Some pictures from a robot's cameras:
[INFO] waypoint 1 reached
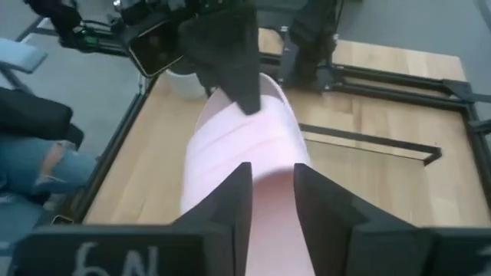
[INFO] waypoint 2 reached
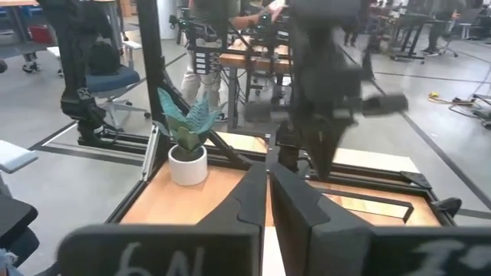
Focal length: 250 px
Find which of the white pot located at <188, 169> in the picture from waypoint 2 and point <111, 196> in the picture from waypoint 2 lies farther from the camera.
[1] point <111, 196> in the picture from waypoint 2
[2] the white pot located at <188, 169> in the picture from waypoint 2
[1] point <111, 196> in the picture from waypoint 2
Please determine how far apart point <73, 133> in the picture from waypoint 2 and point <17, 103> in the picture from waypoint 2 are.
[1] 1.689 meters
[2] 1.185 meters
[2] 1.185 meters
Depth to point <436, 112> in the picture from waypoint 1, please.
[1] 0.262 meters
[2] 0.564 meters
[2] 0.564 meters
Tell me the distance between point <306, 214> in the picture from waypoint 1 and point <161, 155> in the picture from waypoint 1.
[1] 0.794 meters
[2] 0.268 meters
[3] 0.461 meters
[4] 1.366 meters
[3] 0.461 meters
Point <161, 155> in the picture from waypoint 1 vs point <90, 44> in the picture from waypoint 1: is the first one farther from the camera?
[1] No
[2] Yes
[1] No
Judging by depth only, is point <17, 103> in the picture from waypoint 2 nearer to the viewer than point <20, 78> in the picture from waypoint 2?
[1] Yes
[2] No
[1] Yes
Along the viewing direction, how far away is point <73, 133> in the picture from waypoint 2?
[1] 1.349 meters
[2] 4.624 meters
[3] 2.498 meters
[3] 2.498 meters
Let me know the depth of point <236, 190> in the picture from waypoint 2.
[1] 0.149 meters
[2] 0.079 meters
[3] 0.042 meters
[2] 0.079 meters
